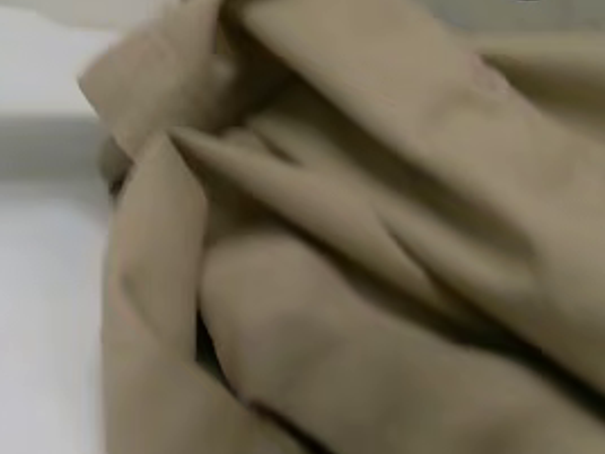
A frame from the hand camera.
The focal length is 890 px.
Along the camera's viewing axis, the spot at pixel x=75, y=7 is 770 mm out.
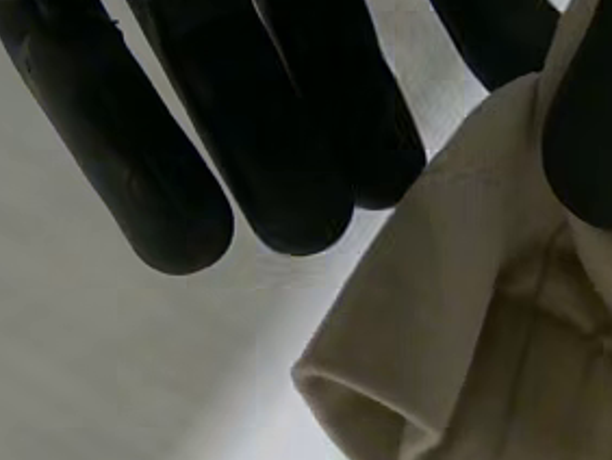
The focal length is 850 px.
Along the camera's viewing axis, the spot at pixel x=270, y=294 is 635 mm out.
